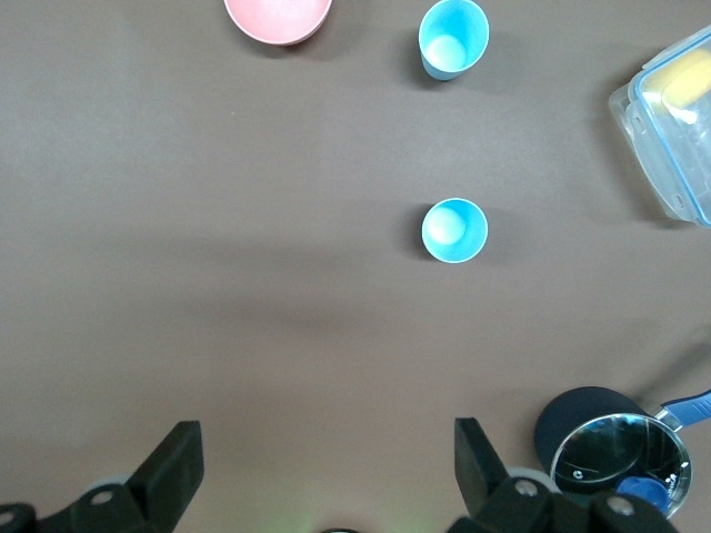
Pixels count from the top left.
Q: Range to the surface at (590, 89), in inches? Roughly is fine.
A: 21 in
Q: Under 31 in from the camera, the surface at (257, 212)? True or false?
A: true
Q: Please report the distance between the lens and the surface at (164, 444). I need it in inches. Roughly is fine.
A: 5 in
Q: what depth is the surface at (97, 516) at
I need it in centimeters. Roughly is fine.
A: 10 cm
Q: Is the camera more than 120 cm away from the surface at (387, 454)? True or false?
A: false
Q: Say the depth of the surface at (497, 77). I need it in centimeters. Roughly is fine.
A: 55 cm
